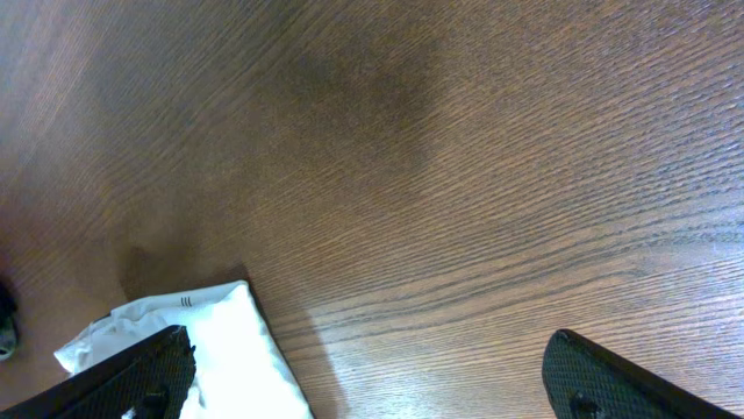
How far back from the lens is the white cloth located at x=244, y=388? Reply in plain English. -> The estimated depth of the white cloth from the camera is 0.280 m.
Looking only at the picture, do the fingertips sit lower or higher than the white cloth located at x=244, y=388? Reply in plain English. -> The fingertips are higher in the picture.
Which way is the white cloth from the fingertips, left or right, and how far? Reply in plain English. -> Compared with the fingertips, the white cloth sits off to the side by 0.093 m to the left.
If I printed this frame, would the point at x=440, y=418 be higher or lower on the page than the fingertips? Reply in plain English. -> The point at x=440, y=418 is lower in the frame.
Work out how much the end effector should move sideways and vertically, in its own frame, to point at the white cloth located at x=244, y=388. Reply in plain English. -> To center the white cloth located at x=244, y=388 on the tool axis, the gripper moves 0.093 m to the left and 0.167 m down.
